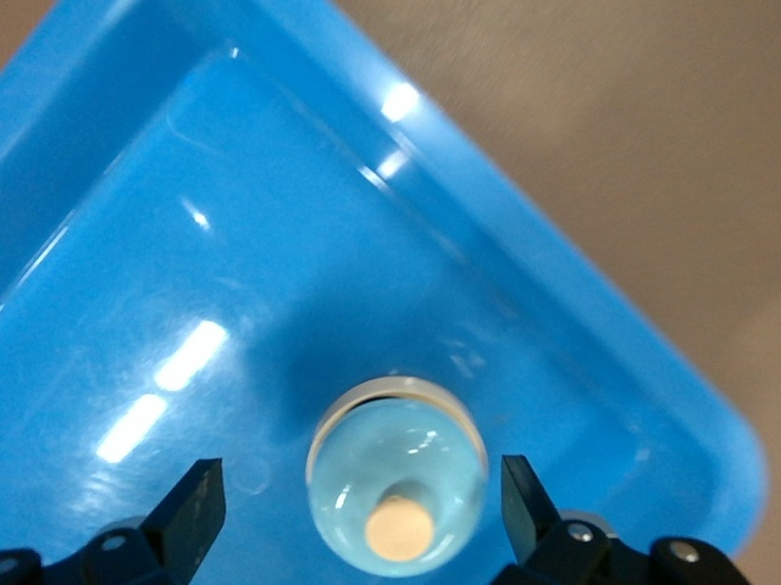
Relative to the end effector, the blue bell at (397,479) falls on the right.
